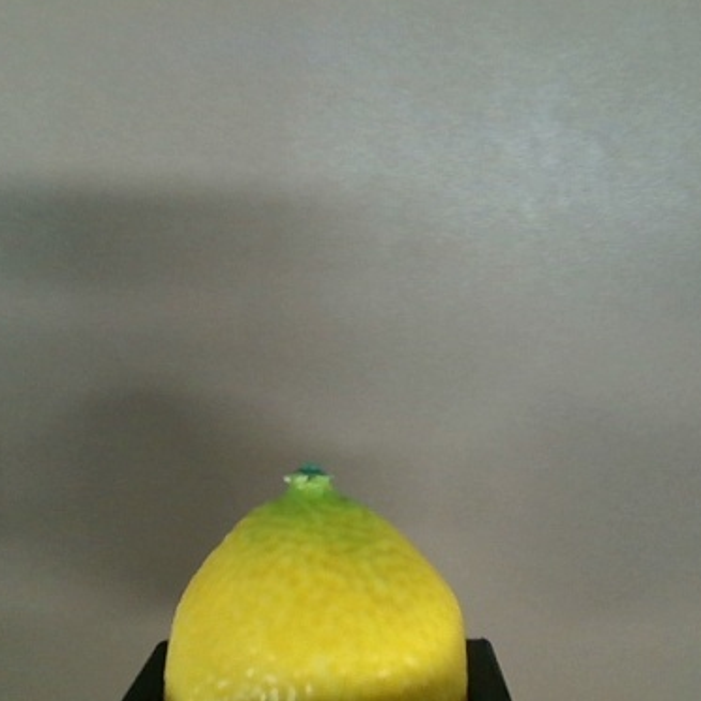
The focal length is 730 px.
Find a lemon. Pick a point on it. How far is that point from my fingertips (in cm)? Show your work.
Where the fingertips would meet: pixel (324, 668), depth ≈ 16.4 cm
Lemon: pixel (316, 677), depth ≈ 11.1 cm
Forward = object depth - fingertip depth = 11.1 - 16.4 = -5.3 cm
Right of the fingertips ≈ 0.2 cm
Down from the fingertips ≈ -1.8 cm
Total distance = √(forward² + right² + down²) = √((-5.3)² + 0.2² + (-1.8)²) = 5.6 cm
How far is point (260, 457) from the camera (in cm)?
26.6
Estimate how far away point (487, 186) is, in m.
0.245
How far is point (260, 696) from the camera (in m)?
0.111
